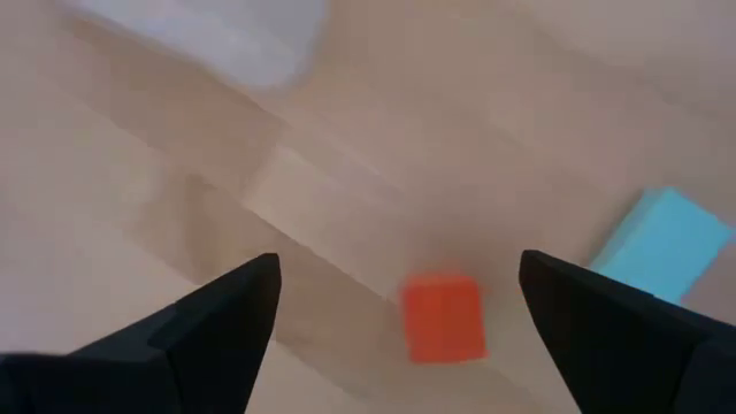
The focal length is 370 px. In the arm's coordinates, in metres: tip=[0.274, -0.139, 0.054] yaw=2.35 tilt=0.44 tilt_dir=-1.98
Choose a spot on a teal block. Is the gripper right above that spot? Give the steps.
Teal block: at (671, 237)
Spot straight below the gripper: (413, 250)
Error right in the picture ≈ 0.101 m
Error up in the picture ≈ 0.007 m
Picture right, in the arm's axes = (cos(yaw), sin(yaw)) = (cos(2.35), sin(2.35)) = (-0.703, 0.711)
Picture up, in the arm's axes = (-sin(yaw), cos(yaw)) = (-0.711, -0.703)
Move = error right · picture right + error up · picture up = 0.101 · (-0.703, 0.711) + 0.007 · (-0.711, -0.703) = (-0.076, 0.067) m
Target = tip + move = (0.274, -0.139) + (-0.076, 0.067) = (0.198, -0.072) m
Distance to move = √((-0.076)² + 0.067²) = 0.101 m
Lined up (within 0.02 m)? 0.101 ≥ 0.02, so no
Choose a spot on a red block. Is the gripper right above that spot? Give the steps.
Red block: at (441, 297)
Spot straight below the gripper: (413, 250)
Error right in the picture ≈ 0.012 m
Error up in the picture ≈ -0.020 m
Picture right, in the arm's axes = (cos(yaw), sin(yaw)) = (cos(2.35), sin(2.35)) = (-0.703, 0.711)
Picture up, in the arm's axes = (-sin(yaw), cos(yaw)) = (-0.711, -0.703)
Move = error right · picture right + error up · picture up = 0.012 · (-0.703, 0.711) + (-0.020) · (-0.711, -0.703) = (0.006, 0.023) m
Target = tip + move = (0.274, -0.139) + (0.006, 0.023) = (0.280, -0.116) m
Distance to move = √(0.006² + 0.023²) = 0.024 m
Lined up (within 0.02 m)? 0.024 ≥ 0.02, so no
